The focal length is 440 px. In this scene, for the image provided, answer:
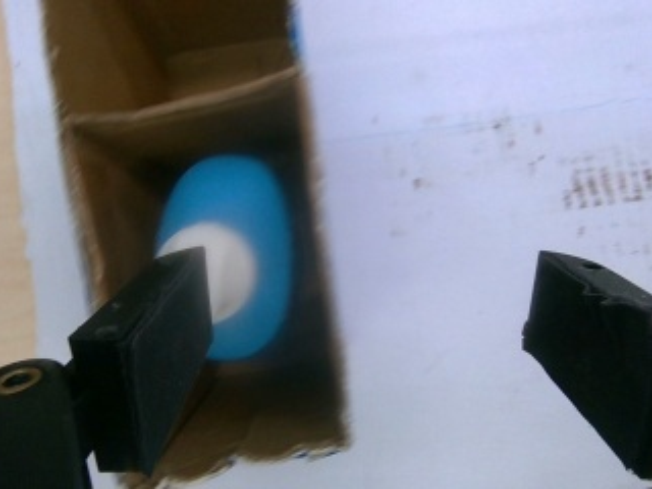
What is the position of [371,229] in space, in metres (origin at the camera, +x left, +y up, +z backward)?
(-0.035, 0.012, -0.339)

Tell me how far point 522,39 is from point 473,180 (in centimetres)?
11.6

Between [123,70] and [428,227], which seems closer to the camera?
[123,70]

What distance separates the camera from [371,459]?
1.118 ft

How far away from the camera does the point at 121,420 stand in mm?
68

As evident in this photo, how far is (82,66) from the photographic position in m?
0.196

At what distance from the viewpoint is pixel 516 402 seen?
341 mm

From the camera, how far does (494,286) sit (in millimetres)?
340

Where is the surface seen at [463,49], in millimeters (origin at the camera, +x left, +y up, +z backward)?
(-106, 150, -341)

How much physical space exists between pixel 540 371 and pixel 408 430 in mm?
112

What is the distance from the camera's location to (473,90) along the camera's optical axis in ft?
1.118

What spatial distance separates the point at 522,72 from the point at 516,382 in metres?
0.240

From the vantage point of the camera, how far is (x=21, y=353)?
1.164 feet

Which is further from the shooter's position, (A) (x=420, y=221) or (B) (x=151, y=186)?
(A) (x=420, y=221)

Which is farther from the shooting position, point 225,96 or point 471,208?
point 471,208

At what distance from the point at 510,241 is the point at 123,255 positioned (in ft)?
0.895

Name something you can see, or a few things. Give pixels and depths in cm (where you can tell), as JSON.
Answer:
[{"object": "box", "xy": [121, 131], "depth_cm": 18.7}, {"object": "bottle", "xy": [233, 253]}]

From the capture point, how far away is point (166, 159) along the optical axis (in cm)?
24.6
